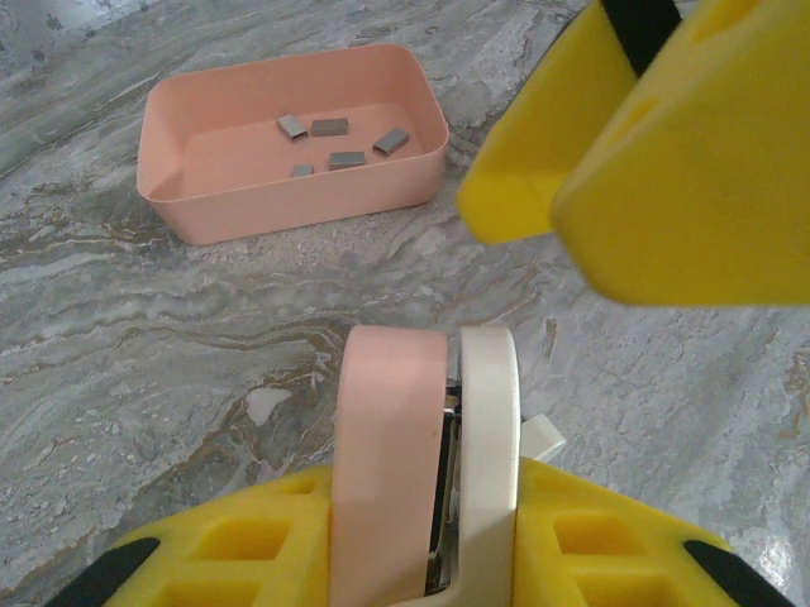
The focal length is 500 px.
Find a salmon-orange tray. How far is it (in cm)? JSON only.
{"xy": [303, 209], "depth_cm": 29.5}
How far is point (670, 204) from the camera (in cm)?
4.8
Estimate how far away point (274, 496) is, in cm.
7.5
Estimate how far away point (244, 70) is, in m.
0.34
